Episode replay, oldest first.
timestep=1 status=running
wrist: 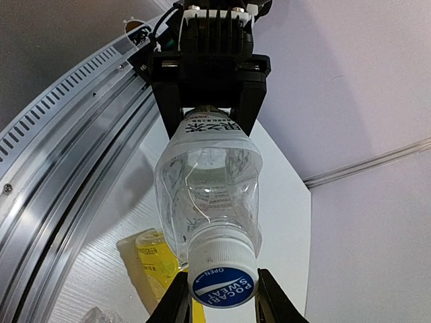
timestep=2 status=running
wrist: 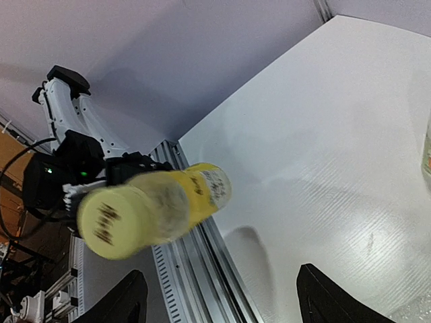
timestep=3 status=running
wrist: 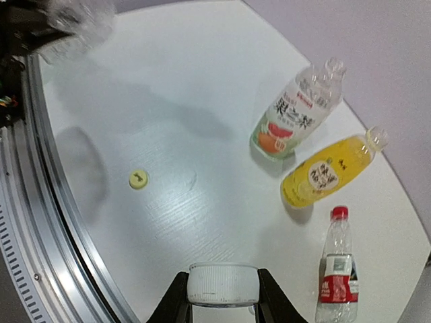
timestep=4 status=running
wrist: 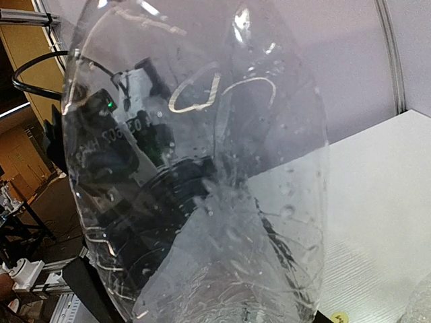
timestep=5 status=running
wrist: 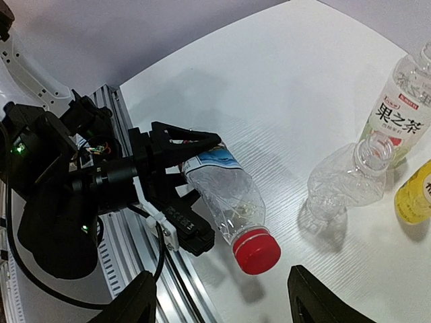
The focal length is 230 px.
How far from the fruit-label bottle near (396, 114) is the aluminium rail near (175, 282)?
Roughly 397mm

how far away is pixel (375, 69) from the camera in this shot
Roughly 386mm

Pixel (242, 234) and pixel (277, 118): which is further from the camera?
Pixel (277, 118)

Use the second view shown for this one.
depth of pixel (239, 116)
Roughly 567mm

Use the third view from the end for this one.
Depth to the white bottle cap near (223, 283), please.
Roughly 75mm

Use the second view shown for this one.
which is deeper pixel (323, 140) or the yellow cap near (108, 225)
Pixel (323, 140)

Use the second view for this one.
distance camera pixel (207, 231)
Roughly 440mm

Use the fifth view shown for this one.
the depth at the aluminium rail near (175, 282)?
Roughly 333mm

